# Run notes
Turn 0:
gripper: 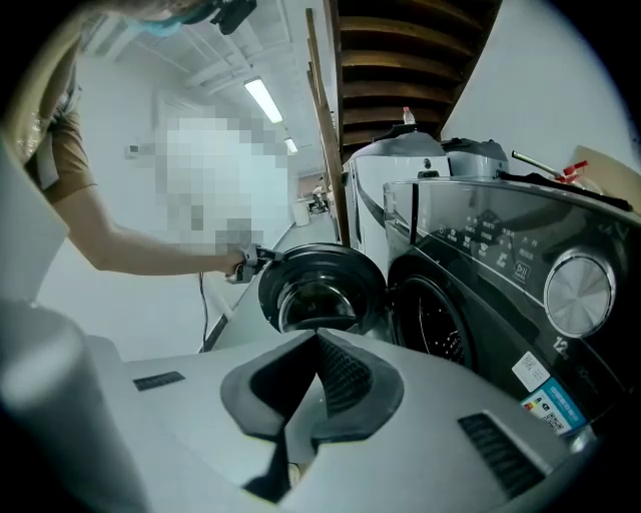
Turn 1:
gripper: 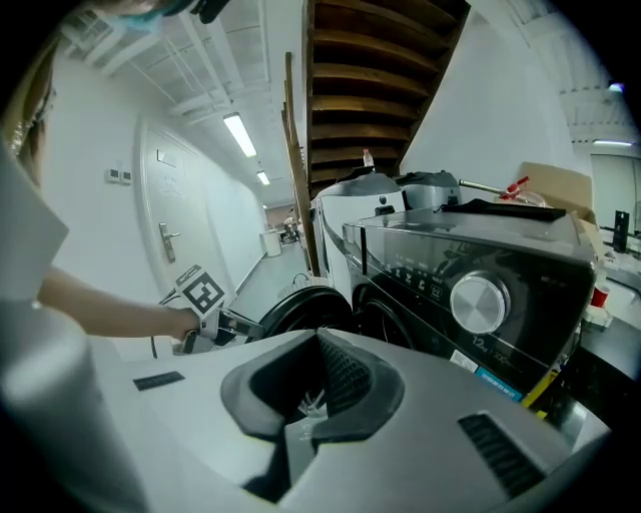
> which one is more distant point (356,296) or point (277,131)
point (277,131)
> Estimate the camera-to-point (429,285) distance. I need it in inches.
roughly 7.2 inches
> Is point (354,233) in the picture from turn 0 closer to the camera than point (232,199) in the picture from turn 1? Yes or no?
yes
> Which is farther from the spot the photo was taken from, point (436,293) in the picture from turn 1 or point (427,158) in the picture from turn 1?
point (427,158) in the picture from turn 1
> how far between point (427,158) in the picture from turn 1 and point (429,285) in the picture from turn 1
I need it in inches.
roughly 72.8 inches
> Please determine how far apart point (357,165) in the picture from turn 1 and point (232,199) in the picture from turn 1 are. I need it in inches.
roughly 93.6 inches
